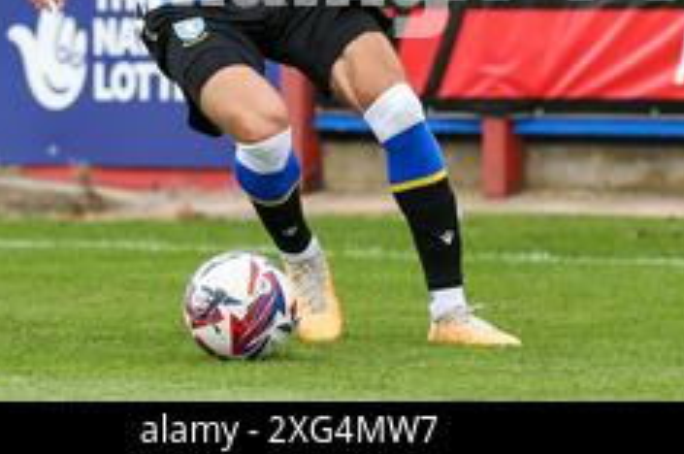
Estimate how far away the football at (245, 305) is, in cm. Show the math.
Endpoints: (182, 305), (294, 305)
Real size ≈ 30.1 cm
Apparent size = 294 - 182 = 112 px
Focal length ≈ 3800 px
Distance = focal length · real size / apparent size = 3800 · 30.1 / 112 = 1021.2 cm
